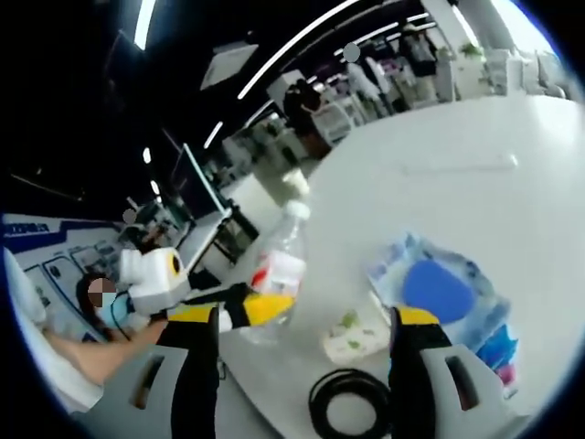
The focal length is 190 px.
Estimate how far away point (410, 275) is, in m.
0.231
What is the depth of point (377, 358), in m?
0.185
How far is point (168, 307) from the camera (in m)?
0.151
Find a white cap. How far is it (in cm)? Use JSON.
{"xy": [295, 208], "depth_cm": 23.1}
